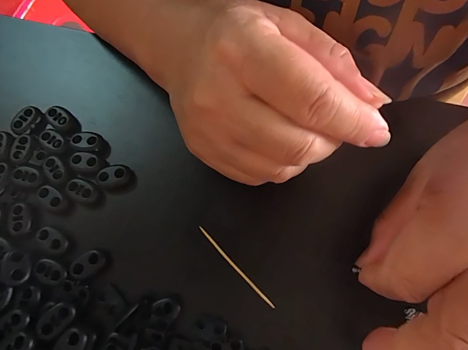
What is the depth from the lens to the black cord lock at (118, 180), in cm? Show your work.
Edges: (95, 179), (135, 179)
Physical span across the line of sight: about 2.6 cm
Apparent span = 135 - 95 = 40 px
Focal length: about 300 px
Distance from the camera = focal length * physical span / apparent span = 300 * 2.6 / 40 = 19.5 cm
